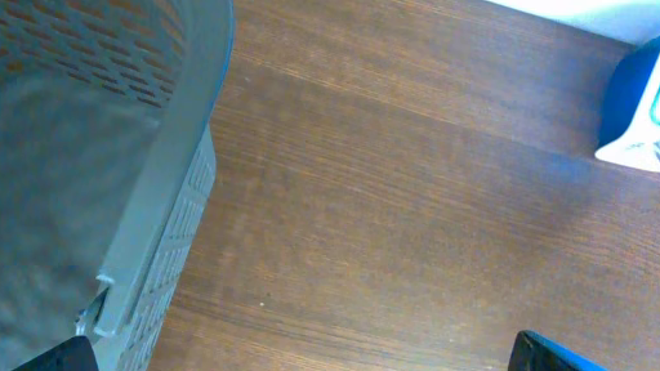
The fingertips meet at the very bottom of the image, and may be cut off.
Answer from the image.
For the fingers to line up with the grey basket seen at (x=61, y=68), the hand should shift 23.5 centimetres to the left.
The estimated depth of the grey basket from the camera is 39.5 centimetres.
